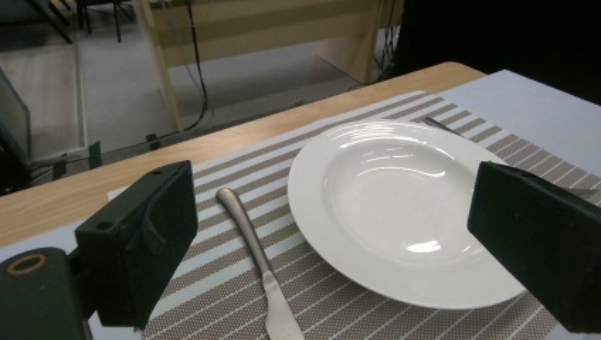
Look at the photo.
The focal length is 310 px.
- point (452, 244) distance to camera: 25.5 cm
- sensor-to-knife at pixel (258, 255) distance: 24.7 cm
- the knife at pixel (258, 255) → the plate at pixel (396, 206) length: 13.4 cm
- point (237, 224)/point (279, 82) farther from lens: point (279, 82)
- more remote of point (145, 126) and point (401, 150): point (145, 126)
